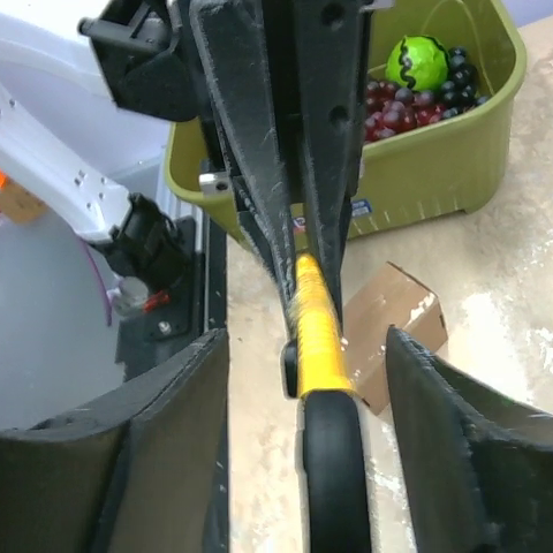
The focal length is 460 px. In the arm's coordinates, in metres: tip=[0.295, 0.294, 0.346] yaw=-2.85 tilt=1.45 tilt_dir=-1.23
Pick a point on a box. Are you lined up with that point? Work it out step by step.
Box: pixel (394, 300)
Going straight down, the gripper lands at: (428, 484)
Gap right in the image ≈ 0.001 m
Gap up in the image ≈ 0.136 m
Image right, in the arm's axes = (cos(yaw), sin(yaw)) = (cos(-2.85), sin(-2.85)) = (-0.958, -0.287)
Image up, in the arm's axes = (-sin(yaw), cos(yaw)) = (0.287, -0.958)
Move = gap right × image right + gap up × image up = 0.001 × (-0.958, -0.287) + 0.136 × (0.287, -0.958) = (0.038, -0.131) m
New position = tip + move = (0.295, 0.294) + (0.038, -0.131) = (0.333, 0.163) m
Distance to move = √(0.038² + (-0.131)²) = 0.136 m
Lined up (within 0.02 m)? 0.136 ≥ 0.02, so no
